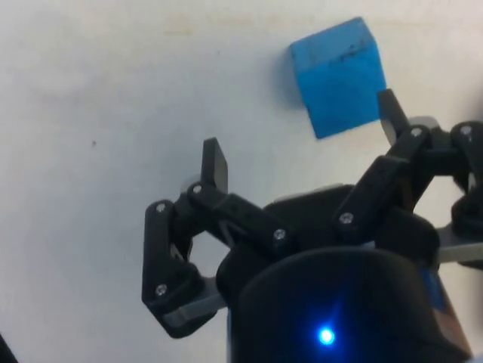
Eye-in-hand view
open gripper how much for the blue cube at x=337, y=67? approx. 1.9 inches
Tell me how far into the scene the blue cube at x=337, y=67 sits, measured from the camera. approx. 10.5 inches
